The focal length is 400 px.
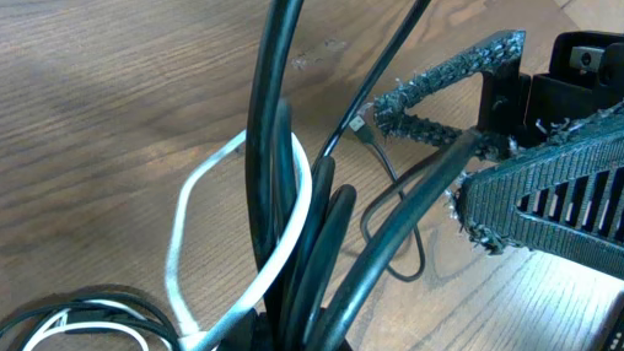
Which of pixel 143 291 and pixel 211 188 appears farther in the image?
pixel 211 188

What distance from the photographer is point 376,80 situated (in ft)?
1.505

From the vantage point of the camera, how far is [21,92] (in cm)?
30.6

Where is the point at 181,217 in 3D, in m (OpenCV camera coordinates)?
(-0.106, 0.034, 0.315)

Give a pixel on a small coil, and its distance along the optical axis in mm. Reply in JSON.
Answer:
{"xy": [76, 335], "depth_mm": 254}

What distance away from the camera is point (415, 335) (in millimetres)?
352

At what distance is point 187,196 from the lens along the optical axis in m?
0.324

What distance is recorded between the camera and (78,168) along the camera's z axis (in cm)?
29.9

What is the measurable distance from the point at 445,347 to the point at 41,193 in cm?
35.8

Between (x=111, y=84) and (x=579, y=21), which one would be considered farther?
(x=579, y=21)

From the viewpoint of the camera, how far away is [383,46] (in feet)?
1.630

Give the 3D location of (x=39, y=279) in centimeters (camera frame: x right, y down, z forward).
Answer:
(-18.7, 7.1, 25.9)

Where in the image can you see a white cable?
(181,215)

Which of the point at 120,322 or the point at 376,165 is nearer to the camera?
the point at 120,322

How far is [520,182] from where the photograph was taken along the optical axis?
0.372 feet

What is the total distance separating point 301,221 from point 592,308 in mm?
495

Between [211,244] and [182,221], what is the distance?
30 mm

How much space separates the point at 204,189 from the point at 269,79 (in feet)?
0.863

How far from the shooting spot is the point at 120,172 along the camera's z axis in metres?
0.311
